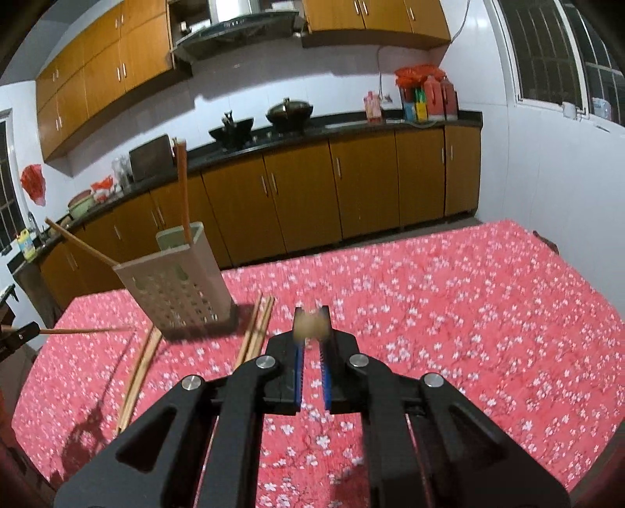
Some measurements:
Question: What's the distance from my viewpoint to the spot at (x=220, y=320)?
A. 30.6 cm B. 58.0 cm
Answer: A

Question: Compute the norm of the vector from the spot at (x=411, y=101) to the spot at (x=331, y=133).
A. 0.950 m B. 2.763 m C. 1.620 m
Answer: A

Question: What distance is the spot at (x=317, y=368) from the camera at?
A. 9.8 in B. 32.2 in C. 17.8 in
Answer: A

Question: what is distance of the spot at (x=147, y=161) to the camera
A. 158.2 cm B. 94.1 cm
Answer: A

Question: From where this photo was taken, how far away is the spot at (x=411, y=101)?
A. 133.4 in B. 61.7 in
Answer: B

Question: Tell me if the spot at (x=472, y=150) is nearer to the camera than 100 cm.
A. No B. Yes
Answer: A

